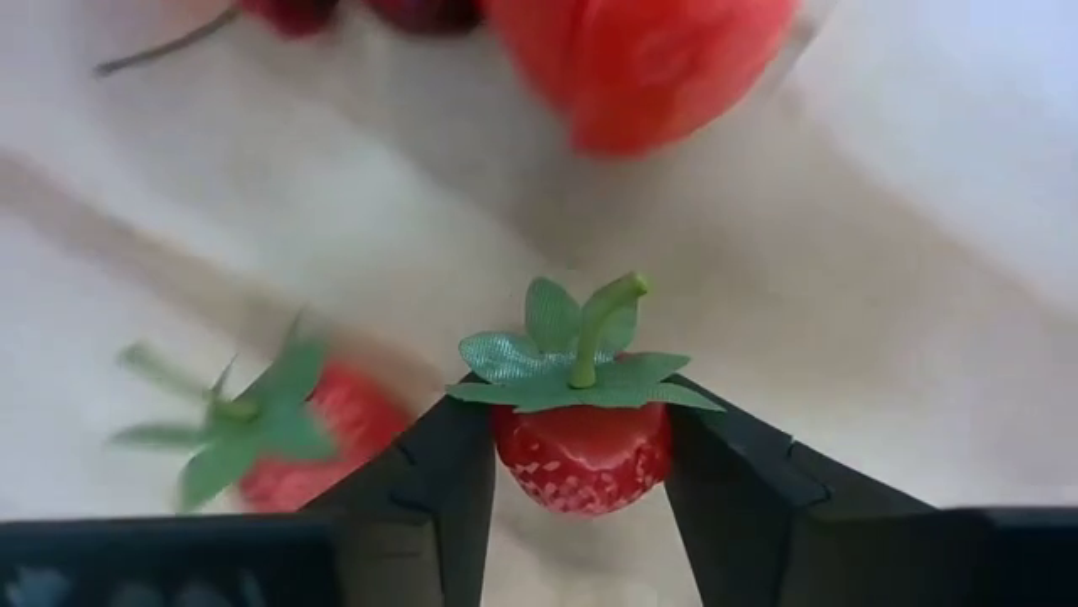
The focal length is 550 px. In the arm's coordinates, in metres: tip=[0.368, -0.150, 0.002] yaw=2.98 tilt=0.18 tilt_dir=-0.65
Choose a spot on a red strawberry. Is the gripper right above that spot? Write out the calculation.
Red strawberry: pixel (585, 454)
Going straight down, the gripper lands at: (588, 393)
Error right in the image ≈ 0.002 m
Error up in the image ≈ 0.002 m
Image right, in the arm's axes = (cos(yaw), sin(yaw)) = (cos(2.98), sin(2.98)) = (-0.987, 0.161)
Image up, in the arm's axes = (-sin(yaw), cos(yaw)) = (-0.161, -0.987)
Move = error right * image right + error up * image up = 0.002 * (-0.987, 0.161) + 0.002 * (-0.161, -0.987) = (-0.002, -0.002) m
Target = tip + move = (0.368, -0.150) + (-0.002, -0.002) = (0.366, -0.152) m
Distance to move = sqrt((-0.002)^2 + (-0.002)^2) = 0.003 m
Lined up (within 0.02 m)? 0.003 < 0.02, so yes
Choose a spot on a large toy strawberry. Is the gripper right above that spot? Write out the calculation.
Large toy strawberry: pixel (581, 395)
Going straight down, the gripper lands at: (588, 393)
Error right in the image ≈ 0.001 m
Error up in the image ≈ 0.009 m
Image right, in the arm's axes = (cos(yaw), sin(yaw)) = (cos(2.98), sin(2.98)) = (-0.987, 0.161)
Image up, in the arm's axes = (-sin(yaw), cos(yaw)) = (-0.161, -0.987)
Move = error right * image right + error up * image up = 0.001 * (-0.987, 0.161) + 0.009 * (-0.161, -0.987) = (-0.002, -0.009) m
Target = tip + move = (0.368, -0.150) + (-0.002, -0.009) = (0.366, -0.159) m
Distance to move = sqrt((-0.002)^2 + (-0.009)^2) = 0.009 m
Lined up (within 0.02 m)? 0.009 < 0.02, so yes
